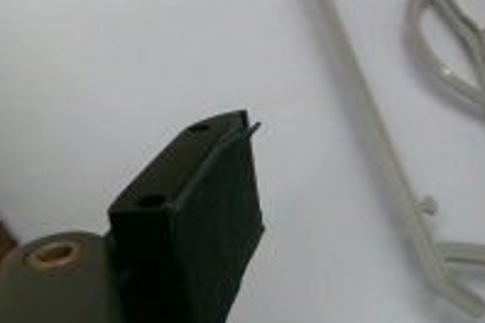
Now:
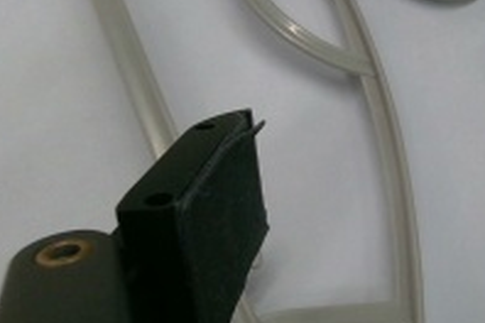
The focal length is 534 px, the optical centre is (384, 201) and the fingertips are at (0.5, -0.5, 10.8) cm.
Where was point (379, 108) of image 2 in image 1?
out of view
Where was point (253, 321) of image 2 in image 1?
[433, 244]
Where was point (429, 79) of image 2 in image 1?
out of view
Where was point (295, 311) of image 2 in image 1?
[456, 243]
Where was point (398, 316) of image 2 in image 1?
out of view
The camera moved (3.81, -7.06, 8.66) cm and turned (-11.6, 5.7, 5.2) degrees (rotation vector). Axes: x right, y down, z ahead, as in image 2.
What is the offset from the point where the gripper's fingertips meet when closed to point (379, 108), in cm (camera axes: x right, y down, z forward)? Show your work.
Same point in image 1: out of view, so can't triangulate
Estimated depth ~ 22.0 cm
Right of the camera = (x - centre x) * depth / focal length = (379 - 384) * 22.0 / 534 = -0.2 cm
Down from the camera = (y - centre y) * depth / focal length = (108 - 201) * 22.0 / 534 = -3.8 cm
From the fingertips = (right, down, depth) - fingertips = (-0.2, -3.8, 22.0) - (0.5, -0.5, 10.8) = (-0.7, -3.3, 11.2) cm
Would closing now pinch that exact spot? no
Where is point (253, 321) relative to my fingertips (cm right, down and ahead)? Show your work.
Same point in image 1: (433, 244)
Lens distortion: small
Without the rotation = (433, 244) rotated by (11.6, -5.7, -5.2) degrees = (379, 133)
Shift in y = 133 - 321 = -188 px
Pixels from centre = 133 - 201 = -68 px
Depth = (focal length * move down - pixels from centre * move ahead) / shift = (534 * (-7.06) - (-68) * 8.66) / (-188) = (-3770.04 - (-588.88)) / (-188) = -3181.16 / (-188) = 16.9 cm
Right of the camera = (x - centre x) * depth / focal length = (253 - 384) * 16.9 / 534 = -4.1 cm
Down from the camera = (y - centre y) * depth / focal length = (321 - 201) * 16.9 / 534 = 3.8 cm
From the fingertips = (right, down, depth) - fingertips = (-4.1, 3.8, 16.9) - (0.5, -0.5, 10.8) = (-4.6, 4.3, 6.1) cm
Would closing now pinch that exact spot? no
